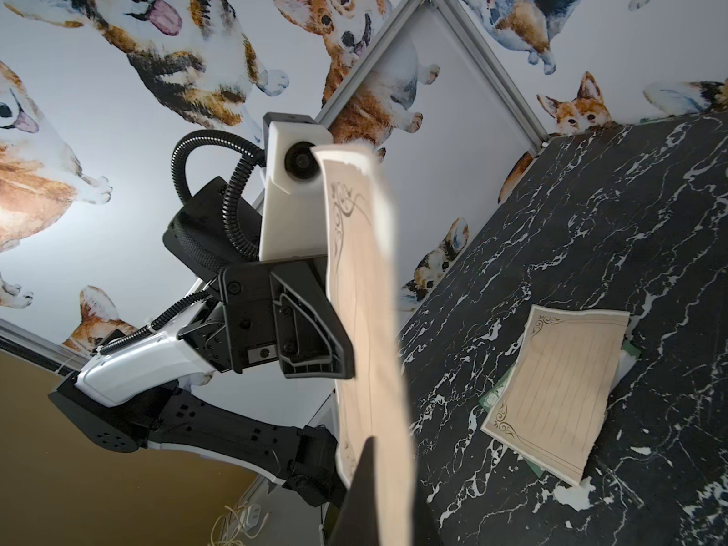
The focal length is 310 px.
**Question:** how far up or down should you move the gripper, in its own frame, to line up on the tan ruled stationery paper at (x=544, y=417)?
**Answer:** Down: 21.8cm.

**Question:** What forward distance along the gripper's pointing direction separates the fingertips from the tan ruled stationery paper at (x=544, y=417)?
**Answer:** 19.7cm.

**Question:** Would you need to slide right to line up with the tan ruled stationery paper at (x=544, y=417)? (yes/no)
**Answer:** Yes.

